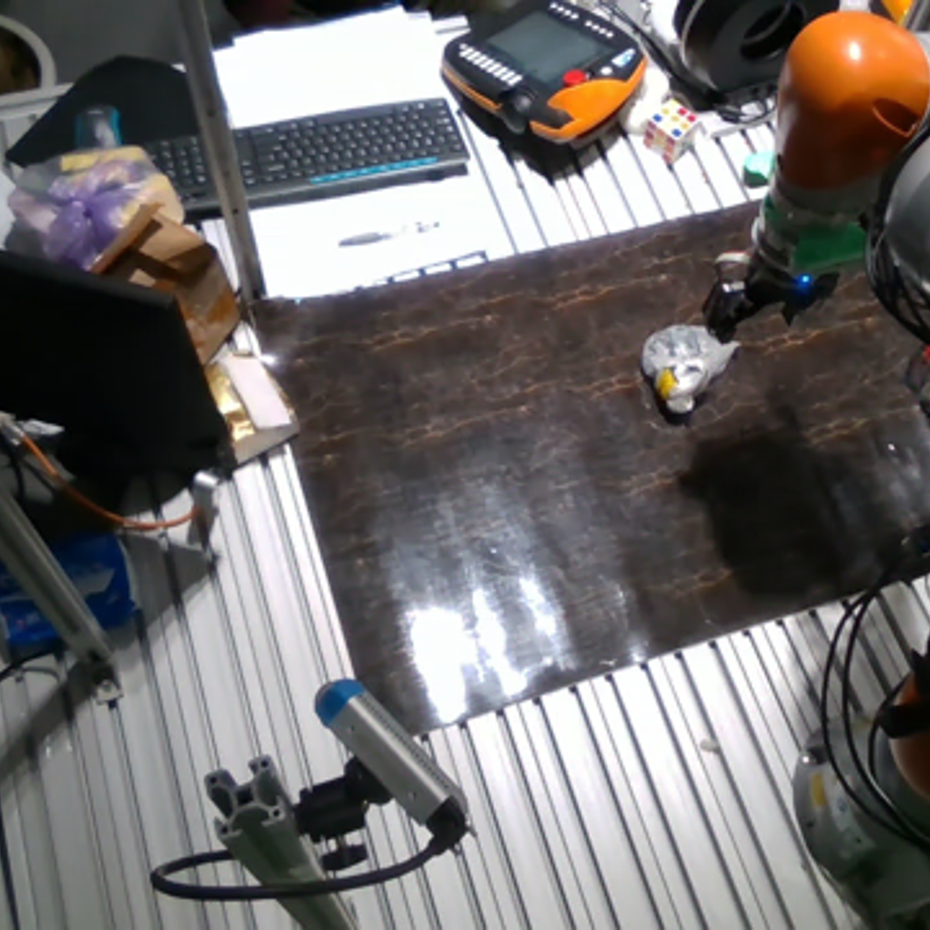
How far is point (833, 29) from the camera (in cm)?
95.8
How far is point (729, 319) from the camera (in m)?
1.28
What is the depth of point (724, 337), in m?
1.31
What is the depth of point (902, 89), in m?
0.96
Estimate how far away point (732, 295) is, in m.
1.23
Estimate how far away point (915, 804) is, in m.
0.98
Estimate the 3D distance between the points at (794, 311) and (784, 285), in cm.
13.4
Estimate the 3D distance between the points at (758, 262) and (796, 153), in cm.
19.1
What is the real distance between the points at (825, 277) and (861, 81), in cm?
34.8
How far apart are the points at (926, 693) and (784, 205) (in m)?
0.47
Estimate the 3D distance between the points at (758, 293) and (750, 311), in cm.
2.5
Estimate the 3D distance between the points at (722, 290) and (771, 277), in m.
0.06
